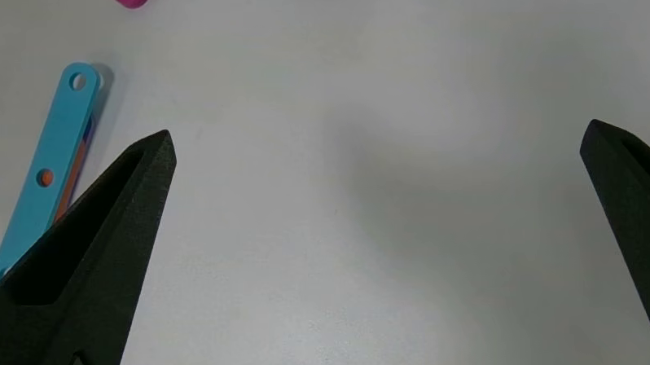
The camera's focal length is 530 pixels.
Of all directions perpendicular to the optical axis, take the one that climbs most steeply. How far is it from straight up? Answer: 78°
